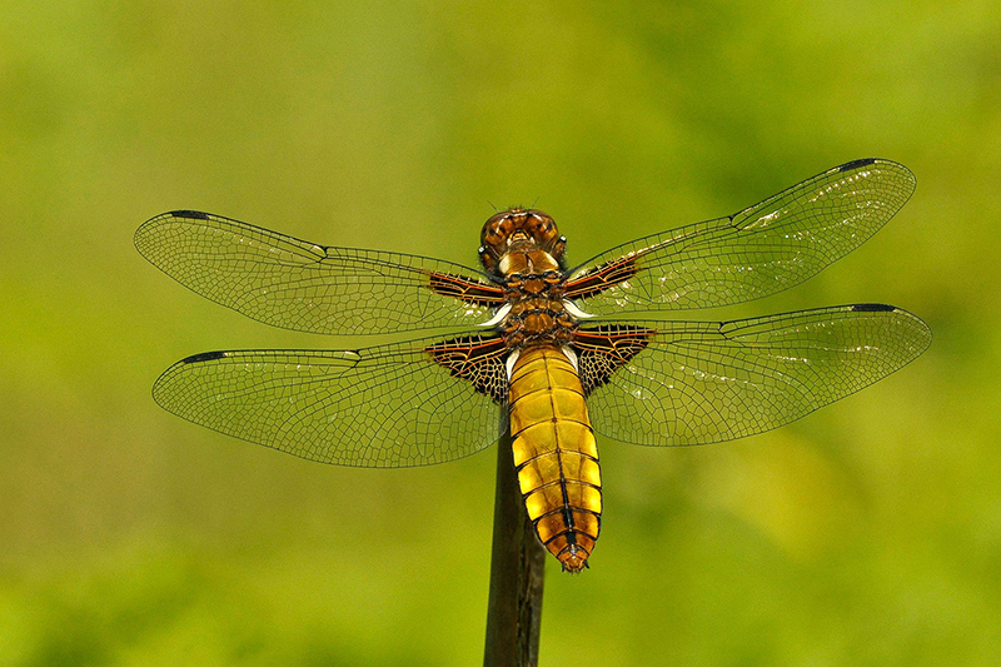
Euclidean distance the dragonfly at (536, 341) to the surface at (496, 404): 7mm.
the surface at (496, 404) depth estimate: 101mm.
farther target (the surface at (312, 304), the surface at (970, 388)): The surface at (970, 388).
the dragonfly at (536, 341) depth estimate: 101mm.
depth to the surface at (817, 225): 115mm.
